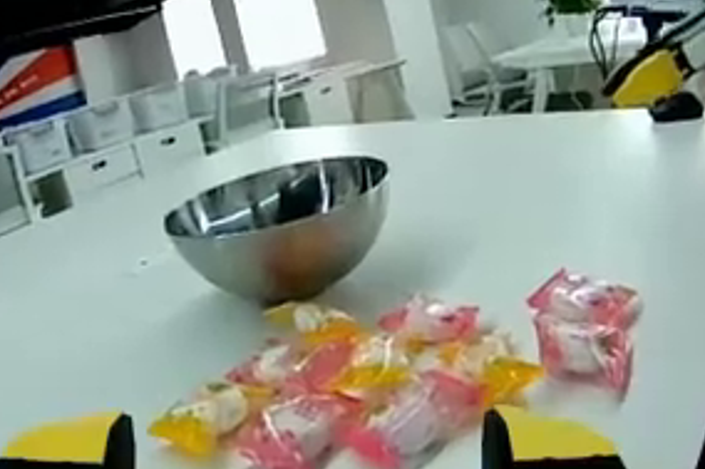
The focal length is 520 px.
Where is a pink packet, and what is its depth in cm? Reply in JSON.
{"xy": [569, 296], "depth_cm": 29.7}
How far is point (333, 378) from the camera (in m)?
0.282
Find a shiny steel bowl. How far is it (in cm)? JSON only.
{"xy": [271, 234], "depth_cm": 36.0}
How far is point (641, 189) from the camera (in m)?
0.458
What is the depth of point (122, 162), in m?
2.520
